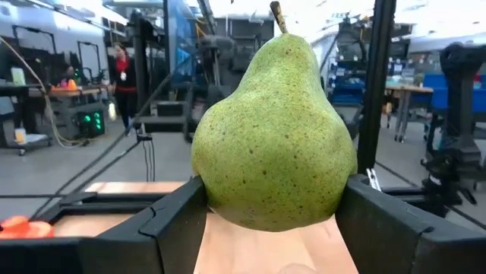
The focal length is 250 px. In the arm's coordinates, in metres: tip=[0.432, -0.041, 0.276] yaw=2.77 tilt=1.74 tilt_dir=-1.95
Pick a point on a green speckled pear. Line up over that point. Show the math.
Green speckled pear: pixel (273, 129)
Where the gripper would land: (267, 182)
Error right in the image ≈ 0.000 m
Error up in the image ≈ -0.017 m (measured in the arm's xy plane; from this camera angle, the point appears above the landing spot)
Image right, in the arm's axes = (cos(yaw), sin(yaw)) = (cos(2.77), sin(2.77)) = (-0.932, 0.363)
Image up, in the arm's axes = (-sin(yaw), cos(yaw)) = (-0.363, -0.932)
Move = error right × image right + error up × image up = 0.000 × (-0.932, 0.363) + (-0.017) × (-0.363, -0.932) = (0.006, 0.016) m
Goal = tip + move = (0.432, -0.041) + (0.006, 0.016) = (0.438, -0.025) m
Length of the move = √(0.006² + 0.016²) = 0.017 m
Lined up before the move (within 0.02 m)? 0.017 < 0.02, so yes
